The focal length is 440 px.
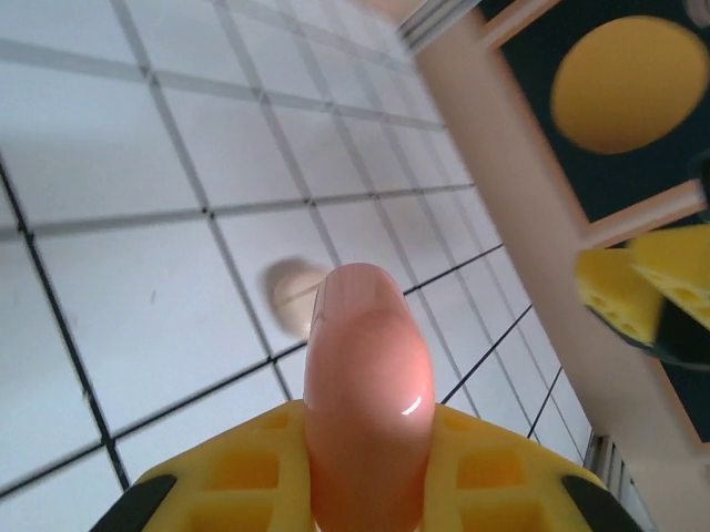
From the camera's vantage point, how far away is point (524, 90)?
26.34 inches

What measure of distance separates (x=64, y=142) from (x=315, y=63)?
29.4cm

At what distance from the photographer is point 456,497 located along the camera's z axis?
5.8 cm

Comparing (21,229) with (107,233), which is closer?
(21,229)

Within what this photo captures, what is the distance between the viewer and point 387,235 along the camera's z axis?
42.7cm

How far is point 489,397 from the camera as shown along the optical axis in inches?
17.67

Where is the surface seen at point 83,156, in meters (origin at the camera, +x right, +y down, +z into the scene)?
(-0.142, -0.059, 0.229)

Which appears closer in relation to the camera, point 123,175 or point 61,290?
point 61,290

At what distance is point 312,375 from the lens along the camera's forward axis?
7.0cm

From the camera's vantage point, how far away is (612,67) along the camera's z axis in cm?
60.3

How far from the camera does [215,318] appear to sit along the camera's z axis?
250mm

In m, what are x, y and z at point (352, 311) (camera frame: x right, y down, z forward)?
(0.000, 0.007, 0.076)

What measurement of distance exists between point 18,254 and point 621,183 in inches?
27.32

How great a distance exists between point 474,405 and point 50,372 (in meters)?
0.35

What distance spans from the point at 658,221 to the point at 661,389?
0.25 meters

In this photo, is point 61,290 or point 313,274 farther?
point 313,274

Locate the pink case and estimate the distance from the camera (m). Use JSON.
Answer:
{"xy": [366, 388], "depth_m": 0.064}

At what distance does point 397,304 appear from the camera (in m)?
0.08
